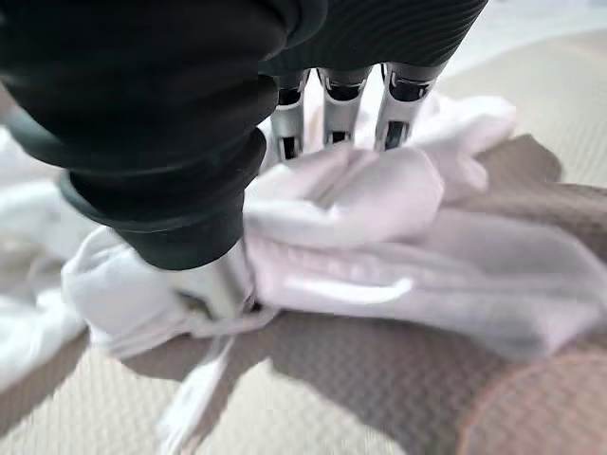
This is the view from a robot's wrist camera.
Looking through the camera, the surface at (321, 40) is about 9.2 centimeters away.
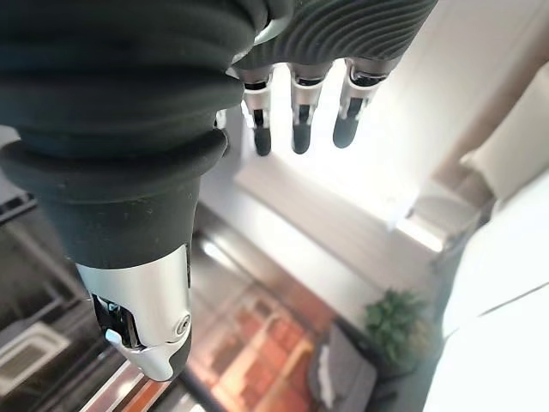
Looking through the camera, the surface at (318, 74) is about 12.6 centimeters away.
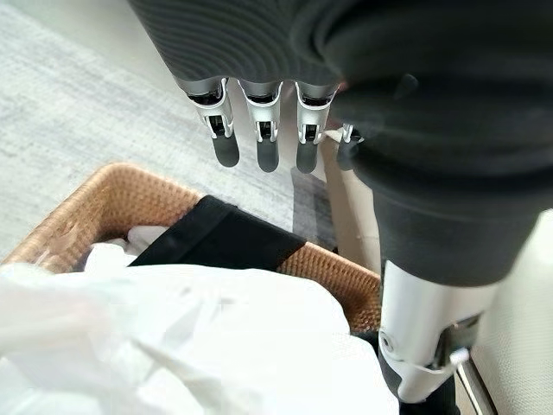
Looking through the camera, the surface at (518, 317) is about 33.6 centimeters away.
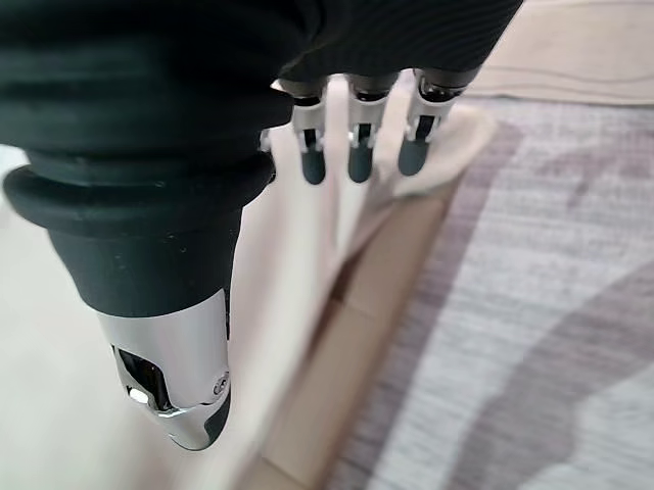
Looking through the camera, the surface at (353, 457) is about 54.3 centimeters away.
